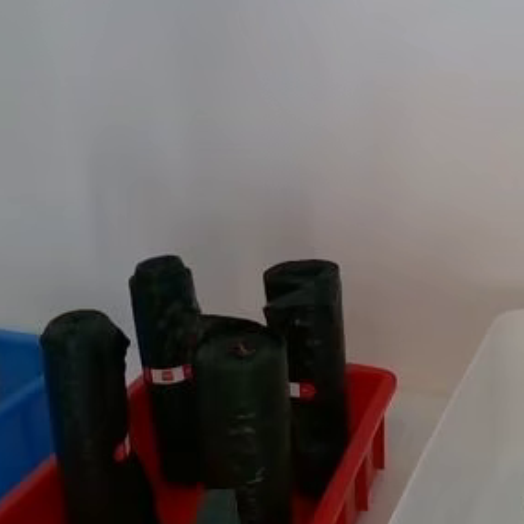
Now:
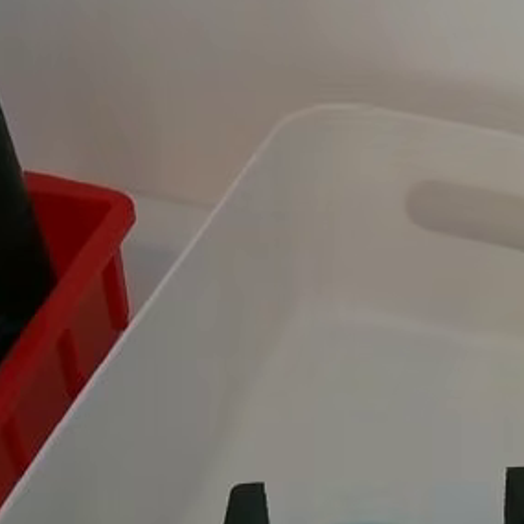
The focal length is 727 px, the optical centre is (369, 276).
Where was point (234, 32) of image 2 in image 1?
[451, 269]
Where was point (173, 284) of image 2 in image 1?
[457, 403]
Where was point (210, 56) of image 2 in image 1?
[433, 286]
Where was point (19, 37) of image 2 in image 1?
hidden
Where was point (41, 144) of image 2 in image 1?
hidden
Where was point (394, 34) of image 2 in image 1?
out of view
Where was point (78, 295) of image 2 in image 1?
[375, 427]
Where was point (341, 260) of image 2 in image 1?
out of view
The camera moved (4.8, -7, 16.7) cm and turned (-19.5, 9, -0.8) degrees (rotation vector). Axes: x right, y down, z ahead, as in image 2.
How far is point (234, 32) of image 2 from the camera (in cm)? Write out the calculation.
Match in image 1: (451, 269)
Lens distortion: small
Corrected for the turn = (451, 269) rotated by (19.5, -9, 0.8) degrees = (339, 11)
Parallax in x = 339 − 234 = 105 px
Pixels from centre = 339 − 369 = -30 px
Depth = (focal length × move right − pixels from centre × move ahead) ÷ parallax = (727 × 4.8 − (-30) × 16.7) ÷ 105 = (3489.6 − (-501)) ÷ 105 = 3990.6 ÷ 105 = 38.0 cm
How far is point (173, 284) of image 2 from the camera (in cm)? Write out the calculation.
Match in image 1: (457, 403)
Lens distortion: small
Corrected for the turn = (457, 403) rotated by (19.5, -9, 0.8) degrees = (341, 153)
Parallax in x = 341 − 173 = 168 px
Pixels from centre = 341 − 369 = -28 px
Depth = (focal length × move right − pixels from centre × move ahead) ÷ parallax = (727 × 4.8 − (-28) × 16.7) ÷ 168 = (3489.6 − (-467.6)) ÷ 168 = 3957.2 ÷ 168 = 23.6 cm
